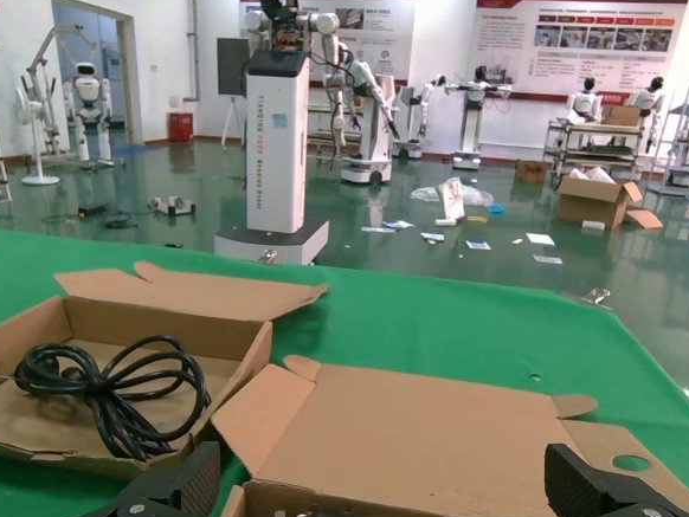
[request] Which one is closer to the lens, the spot at pixel (x=205, y=209) or the spot at pixel (x=304, y=273), in this image?
[reply] The spot at pixel (x=304, y=273) sits closer.
[request] What's the difference between how far the spot at pixel (x=498, y=81) is and how far the spot at pixel (x=351, y=275) is from the camera, in metres?
[reply] Roughly 5.63m.
[request] Which is farther away in this picture, the spot at pixel (x=255, y=409) or the spot at pixel (x=47, y=178)?
[reply] I'd go with the spot at pixel (x=47, y=178).
[request] depth of the spot at pixel (x=631, y=6)
(in metres)
[reply] Looks like 5.87m.
